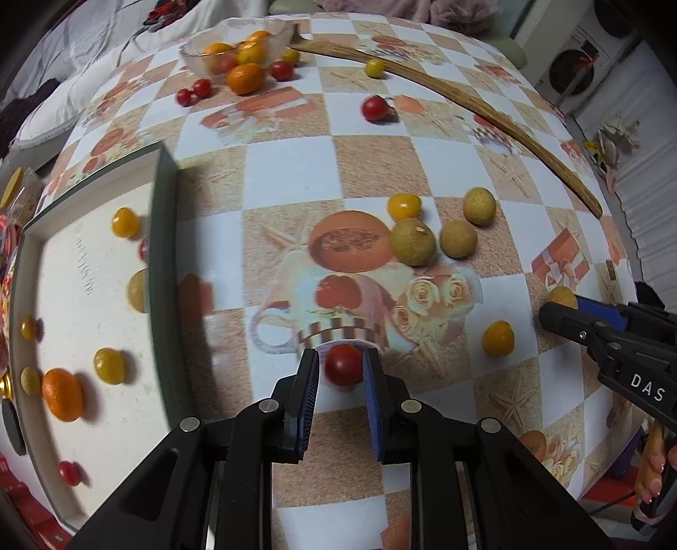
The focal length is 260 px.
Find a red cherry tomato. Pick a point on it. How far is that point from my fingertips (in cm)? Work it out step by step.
Where the fingertips would meet: pixel (340, 356), depth ≈ 13.1 cm
Red cherry tomato: pixel (343, 364), depth ≈ 13.0 cm
Ahead = object depth − fingertip depth = 13.0 − 13.1 = -0.1 cm
Right of the fingertips ≈ 0.2 cm
Down from the fingertips ≈ 0.4 cm
Distance = √(ahead² + right² + down²) = √((-0.1)² + 0.2² + 0.4²) = 0.5 cm
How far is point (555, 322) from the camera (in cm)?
12.2
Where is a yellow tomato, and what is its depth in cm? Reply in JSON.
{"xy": [404, 206], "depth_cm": 14.9}
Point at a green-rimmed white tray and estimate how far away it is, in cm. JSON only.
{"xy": [163, 237], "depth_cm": 12.8}
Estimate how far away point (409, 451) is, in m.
0.07
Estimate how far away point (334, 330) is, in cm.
14.4
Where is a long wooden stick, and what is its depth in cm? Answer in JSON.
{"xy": [465, 101], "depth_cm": 20.3}
